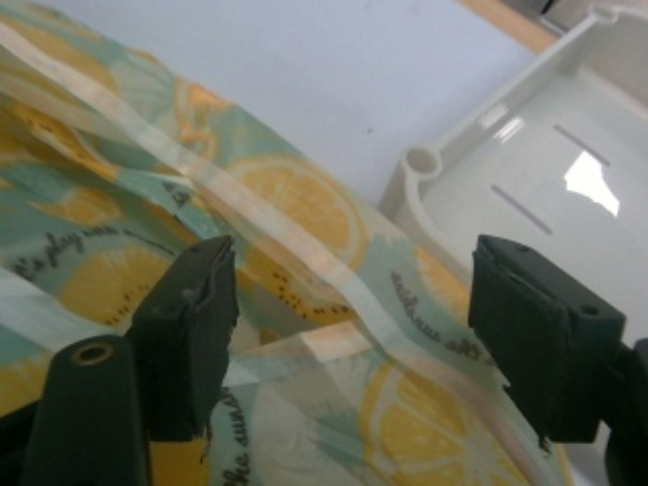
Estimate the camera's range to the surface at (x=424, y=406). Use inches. 3.8 inches
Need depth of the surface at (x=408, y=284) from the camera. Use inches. 4.5 inches
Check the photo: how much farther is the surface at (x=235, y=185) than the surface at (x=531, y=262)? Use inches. 1.5 inches
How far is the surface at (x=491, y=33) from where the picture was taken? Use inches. 10.9 inches
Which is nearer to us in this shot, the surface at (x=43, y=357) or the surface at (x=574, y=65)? the surface at (x=43, y=357)
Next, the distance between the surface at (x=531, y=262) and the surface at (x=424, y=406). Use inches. 1.5 inches
